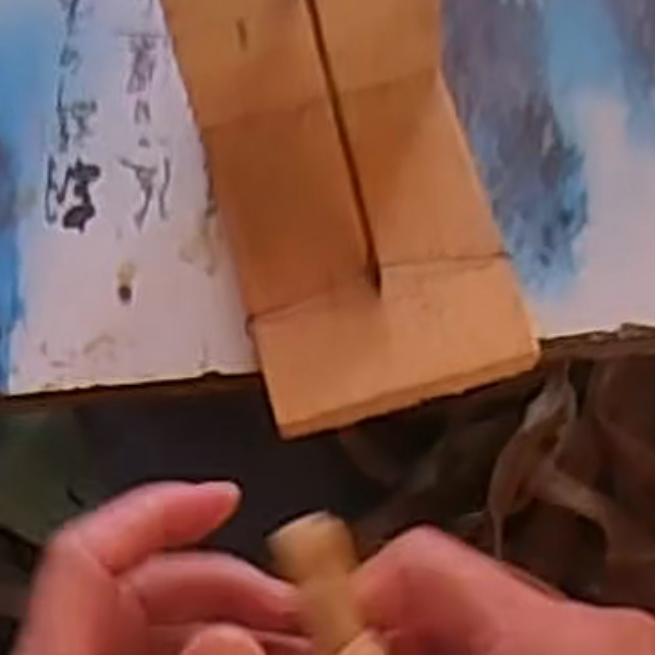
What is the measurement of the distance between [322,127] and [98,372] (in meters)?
0.095

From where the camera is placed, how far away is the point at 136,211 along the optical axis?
15.24 inches

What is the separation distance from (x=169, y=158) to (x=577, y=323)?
13.2cm

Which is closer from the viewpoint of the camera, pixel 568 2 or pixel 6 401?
pixel 6 401

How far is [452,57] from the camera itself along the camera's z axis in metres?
0.401

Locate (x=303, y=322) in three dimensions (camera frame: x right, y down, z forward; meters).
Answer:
(-0.006, -0.001, 0.355)

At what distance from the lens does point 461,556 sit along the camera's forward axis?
0.973 ft

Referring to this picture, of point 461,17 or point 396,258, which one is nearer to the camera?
point 396,258

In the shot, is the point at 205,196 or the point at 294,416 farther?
the point at 205,196

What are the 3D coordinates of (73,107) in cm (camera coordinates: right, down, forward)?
(-7.8, -6.7, 40.4)

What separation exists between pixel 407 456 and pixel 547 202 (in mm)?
482

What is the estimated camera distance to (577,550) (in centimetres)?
73.0

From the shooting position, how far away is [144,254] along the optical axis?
380 mm

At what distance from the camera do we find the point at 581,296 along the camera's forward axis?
364 millimetres

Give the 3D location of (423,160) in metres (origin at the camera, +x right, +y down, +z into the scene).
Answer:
(0.027, -0.047, 0.374)

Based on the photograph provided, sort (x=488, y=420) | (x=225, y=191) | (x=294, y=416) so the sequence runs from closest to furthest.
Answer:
(x=294, y=416)
(x=225, y=191)
(x=488, y=420)

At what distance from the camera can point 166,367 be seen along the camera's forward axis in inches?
14.30

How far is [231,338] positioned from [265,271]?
0.021 m

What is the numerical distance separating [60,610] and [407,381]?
110 mm

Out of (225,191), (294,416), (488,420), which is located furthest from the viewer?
(488,420)

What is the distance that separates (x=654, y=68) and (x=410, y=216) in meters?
0.095

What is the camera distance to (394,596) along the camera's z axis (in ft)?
0.968

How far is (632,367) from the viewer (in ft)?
2.366
